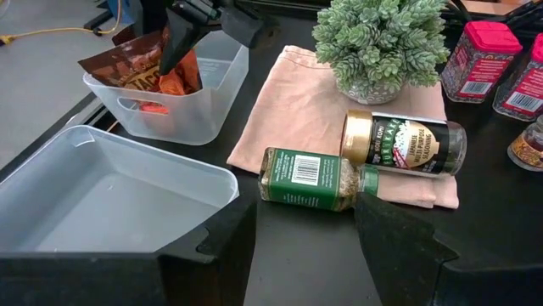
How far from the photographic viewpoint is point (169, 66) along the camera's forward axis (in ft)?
0.87

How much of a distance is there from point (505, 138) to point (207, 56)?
0.43m

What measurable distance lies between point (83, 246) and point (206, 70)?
0.933 feet

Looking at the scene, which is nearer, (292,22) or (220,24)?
(220,24)

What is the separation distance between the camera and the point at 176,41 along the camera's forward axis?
0.24m

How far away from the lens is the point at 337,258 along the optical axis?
245 mm

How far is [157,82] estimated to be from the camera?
0.30 m

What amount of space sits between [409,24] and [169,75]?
252 mm

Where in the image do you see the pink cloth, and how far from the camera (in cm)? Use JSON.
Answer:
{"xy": [292, 101], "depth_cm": 37.3}

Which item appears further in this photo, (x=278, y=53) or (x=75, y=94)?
(x=75, y=94)

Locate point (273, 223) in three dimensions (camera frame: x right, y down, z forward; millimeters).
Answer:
(0, 65, 269)

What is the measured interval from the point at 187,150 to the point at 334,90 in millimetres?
216

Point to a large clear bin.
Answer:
(111, 195)

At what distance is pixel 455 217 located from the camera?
26.7cm

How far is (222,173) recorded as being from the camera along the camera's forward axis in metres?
0.23

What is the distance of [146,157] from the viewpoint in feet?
0.84

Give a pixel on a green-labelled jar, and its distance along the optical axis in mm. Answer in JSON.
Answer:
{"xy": [310, 178], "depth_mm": 249}

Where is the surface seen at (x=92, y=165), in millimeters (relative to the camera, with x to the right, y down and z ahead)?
(-194, 10, 291)

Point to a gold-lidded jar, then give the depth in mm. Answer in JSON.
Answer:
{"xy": [407, 145], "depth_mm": 260}

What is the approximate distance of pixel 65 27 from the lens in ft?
7.79

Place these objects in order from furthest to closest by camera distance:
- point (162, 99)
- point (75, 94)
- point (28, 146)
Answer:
point (75, 94), point (28, 146), point (162, 99)
